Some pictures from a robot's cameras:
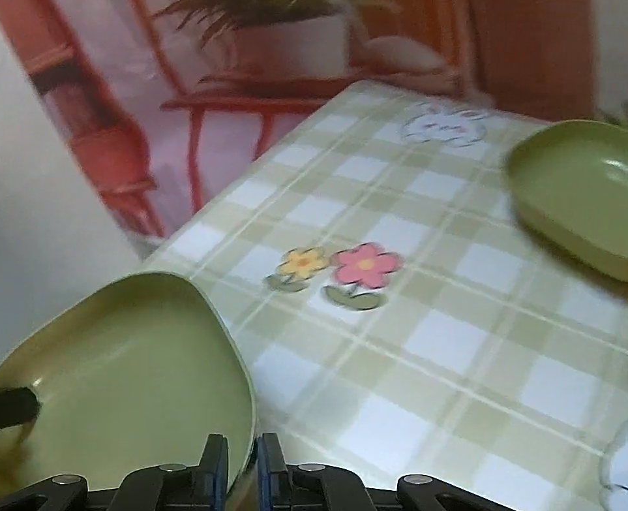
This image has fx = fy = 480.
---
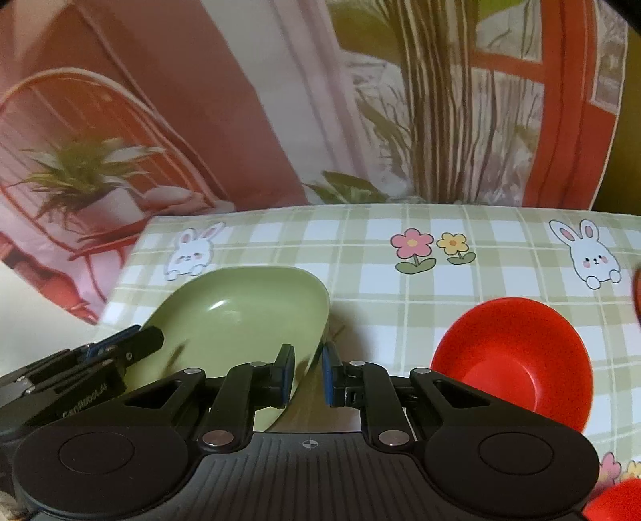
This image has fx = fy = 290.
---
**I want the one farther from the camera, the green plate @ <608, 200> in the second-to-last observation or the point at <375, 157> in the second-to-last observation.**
point at <375, 157> in the second-to-last observation

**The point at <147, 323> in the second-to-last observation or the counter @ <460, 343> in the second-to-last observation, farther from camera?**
counter @ <460, 343> in the second-to-last observation

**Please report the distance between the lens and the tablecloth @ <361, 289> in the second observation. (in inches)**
10.5

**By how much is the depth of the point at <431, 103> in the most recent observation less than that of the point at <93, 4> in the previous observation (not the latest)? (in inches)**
13.7

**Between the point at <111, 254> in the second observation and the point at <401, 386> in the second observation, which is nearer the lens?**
point at <401, 386> in the second observation

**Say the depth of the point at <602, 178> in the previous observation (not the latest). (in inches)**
13.8

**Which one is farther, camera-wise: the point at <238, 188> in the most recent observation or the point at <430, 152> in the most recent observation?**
point at <238, 188> in the most recent observation

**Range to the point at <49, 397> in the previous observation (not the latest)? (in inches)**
8.6

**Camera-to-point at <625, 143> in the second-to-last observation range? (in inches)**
13.4

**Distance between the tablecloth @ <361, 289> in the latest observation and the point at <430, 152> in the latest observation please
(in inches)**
6.8

